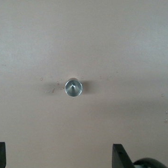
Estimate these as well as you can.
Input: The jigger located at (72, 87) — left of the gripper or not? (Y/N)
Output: N.
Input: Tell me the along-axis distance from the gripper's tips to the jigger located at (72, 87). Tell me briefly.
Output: About 34.5 centimetres.
